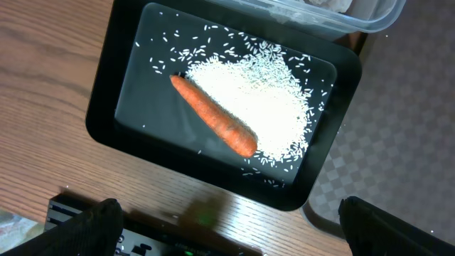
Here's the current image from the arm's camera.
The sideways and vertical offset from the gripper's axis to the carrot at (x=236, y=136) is 1 cm to the right and 5 cm down.
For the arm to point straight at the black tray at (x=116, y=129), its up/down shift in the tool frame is 6 cm down.
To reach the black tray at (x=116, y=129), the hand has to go left.
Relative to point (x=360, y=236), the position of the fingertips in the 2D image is higher.
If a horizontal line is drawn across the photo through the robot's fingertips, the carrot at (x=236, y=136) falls above it.
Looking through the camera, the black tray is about 30 cm away.
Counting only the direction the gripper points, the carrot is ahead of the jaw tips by 17 cm.
